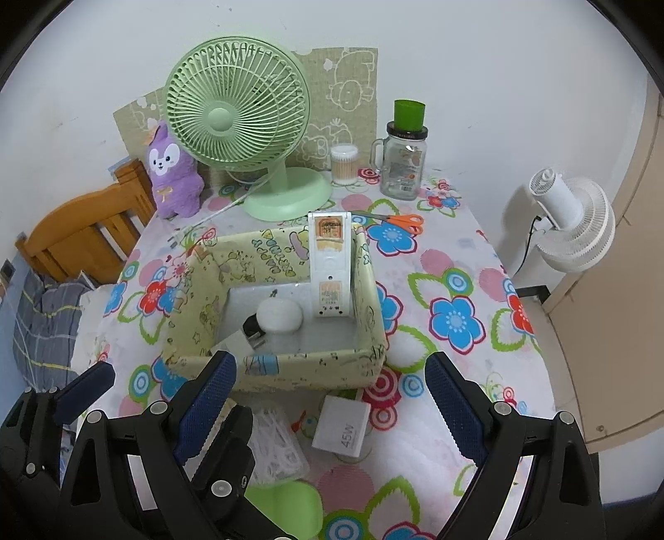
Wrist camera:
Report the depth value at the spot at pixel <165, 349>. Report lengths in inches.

7.5

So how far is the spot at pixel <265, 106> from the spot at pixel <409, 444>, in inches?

16.0

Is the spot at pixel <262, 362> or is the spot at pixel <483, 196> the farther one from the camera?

spot at pixel <483, 196>

